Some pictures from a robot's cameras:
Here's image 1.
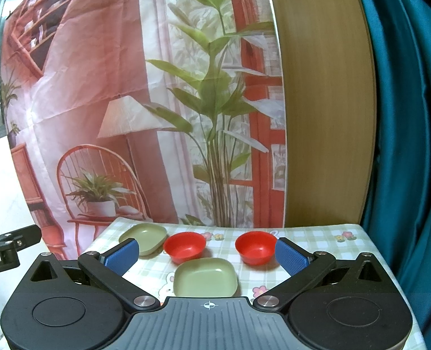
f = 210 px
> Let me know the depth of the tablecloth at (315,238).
585 mm.
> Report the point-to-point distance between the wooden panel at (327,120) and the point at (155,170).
580 mm.
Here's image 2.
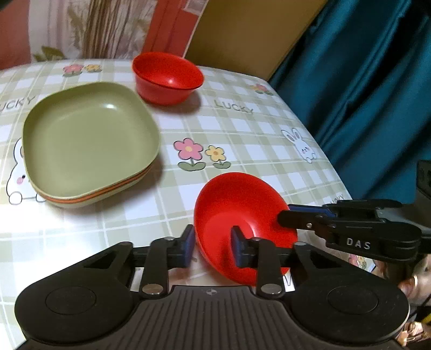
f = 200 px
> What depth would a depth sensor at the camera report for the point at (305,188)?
340 mm.
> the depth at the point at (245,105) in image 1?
579 mm.
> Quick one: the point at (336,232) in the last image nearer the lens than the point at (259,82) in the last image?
Yep.
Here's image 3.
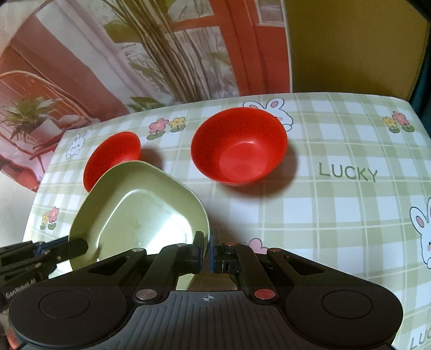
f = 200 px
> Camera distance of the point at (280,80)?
322 mm.
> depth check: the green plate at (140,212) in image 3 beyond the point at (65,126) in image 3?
Nope.
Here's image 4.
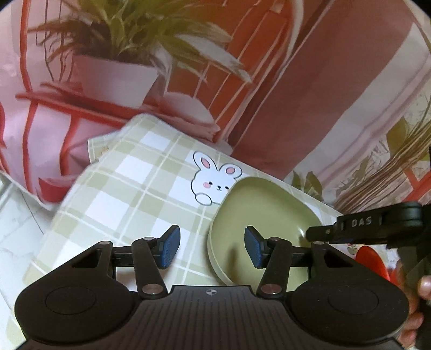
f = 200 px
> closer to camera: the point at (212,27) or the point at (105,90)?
The point at (212,27).
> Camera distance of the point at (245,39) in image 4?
185 mm.
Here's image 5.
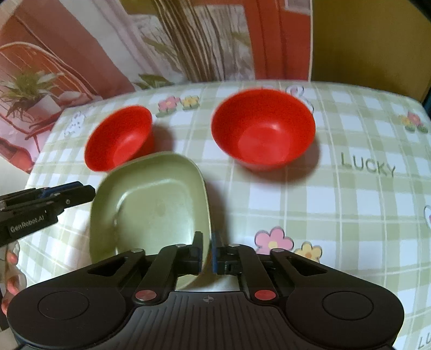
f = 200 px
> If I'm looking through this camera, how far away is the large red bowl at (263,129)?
264 mm.
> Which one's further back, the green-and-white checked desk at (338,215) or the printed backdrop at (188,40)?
The printed backdrop.
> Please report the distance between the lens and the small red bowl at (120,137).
303 mm.
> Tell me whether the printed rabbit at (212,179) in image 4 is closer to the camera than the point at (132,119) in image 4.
Yep.
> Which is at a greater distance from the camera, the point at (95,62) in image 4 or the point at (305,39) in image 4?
The point at (95,62) in image 4.
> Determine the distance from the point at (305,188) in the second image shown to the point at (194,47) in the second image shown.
431 mm.
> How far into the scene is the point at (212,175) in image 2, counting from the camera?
263 mm.
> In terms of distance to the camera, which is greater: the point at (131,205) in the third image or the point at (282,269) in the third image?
The point at (131,205) in the third image.
